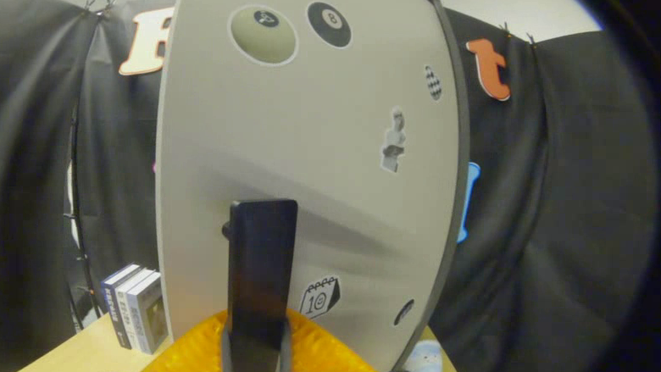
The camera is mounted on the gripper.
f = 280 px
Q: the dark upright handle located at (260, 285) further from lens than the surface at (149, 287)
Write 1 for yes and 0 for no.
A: 0
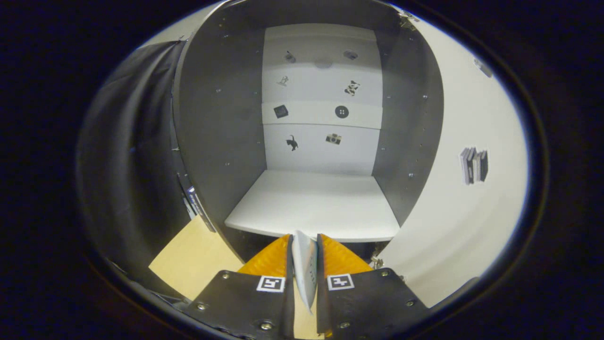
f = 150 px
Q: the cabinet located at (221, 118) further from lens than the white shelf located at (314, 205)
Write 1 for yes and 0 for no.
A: 0
